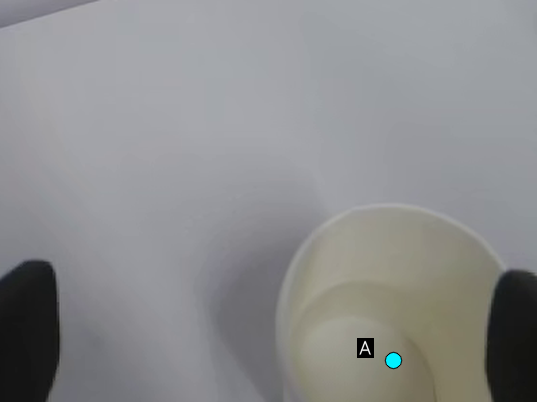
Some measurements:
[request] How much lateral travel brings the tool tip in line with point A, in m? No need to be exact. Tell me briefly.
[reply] Best guess: 0.05 m right.
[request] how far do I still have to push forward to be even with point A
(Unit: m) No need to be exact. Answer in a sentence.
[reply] That'd be 0.11 m.
